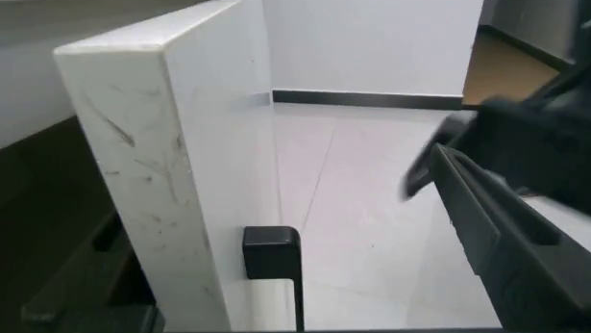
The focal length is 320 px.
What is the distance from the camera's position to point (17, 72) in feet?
0.492

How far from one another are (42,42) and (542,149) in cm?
28.2

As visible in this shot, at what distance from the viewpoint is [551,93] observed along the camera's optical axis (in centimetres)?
19.4

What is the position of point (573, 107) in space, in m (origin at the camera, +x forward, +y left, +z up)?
(0.180, -0.159, 0.034)

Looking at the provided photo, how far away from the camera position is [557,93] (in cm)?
19.2

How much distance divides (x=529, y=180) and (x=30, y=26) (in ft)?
0.949

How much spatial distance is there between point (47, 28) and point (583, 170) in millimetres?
299

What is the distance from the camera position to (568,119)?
17.6cm

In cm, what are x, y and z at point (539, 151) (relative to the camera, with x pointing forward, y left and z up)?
(18.5, -14.4, 0.9)

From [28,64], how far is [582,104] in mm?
302

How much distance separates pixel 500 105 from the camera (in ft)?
0.620

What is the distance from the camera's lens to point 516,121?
7.30 inches

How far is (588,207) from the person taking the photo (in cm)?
18.0

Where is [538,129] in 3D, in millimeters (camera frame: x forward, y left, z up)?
(181, -140, 21)

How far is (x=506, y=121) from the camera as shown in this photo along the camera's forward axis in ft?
0.619

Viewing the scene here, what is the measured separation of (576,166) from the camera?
17.8 cm
